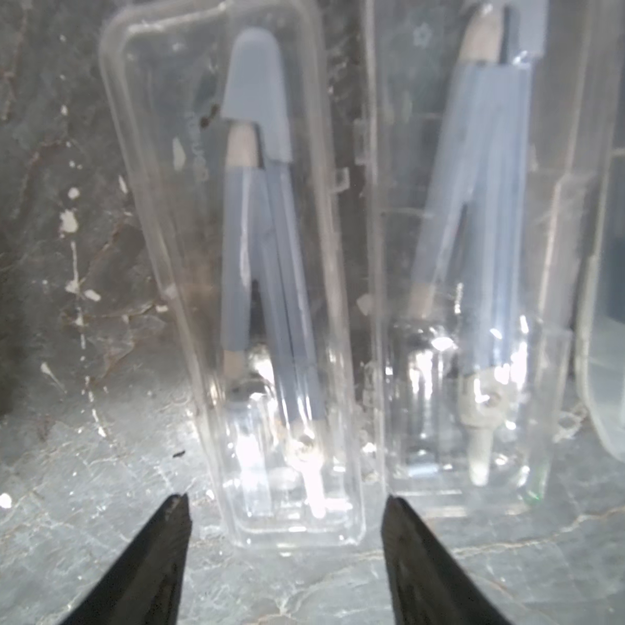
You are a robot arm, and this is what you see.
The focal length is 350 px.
In the image from the wrist camera, what shift lines the gripper up on the labelled case at x=213, y=70? Answer in a sentence.
=> Jog 0.8 inches to the left and 3.9 inches up.
How far off is the labelled case at x=213, y=70 from whoever took this picture? Answer in a sentence.
=> I'd estimate 3.2 inches.
